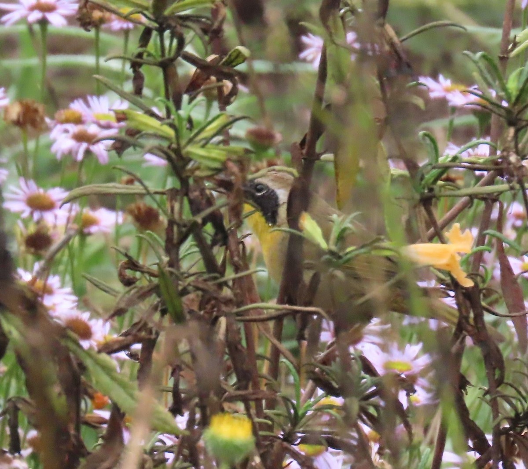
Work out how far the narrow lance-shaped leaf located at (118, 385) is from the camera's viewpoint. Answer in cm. 45.1 cm
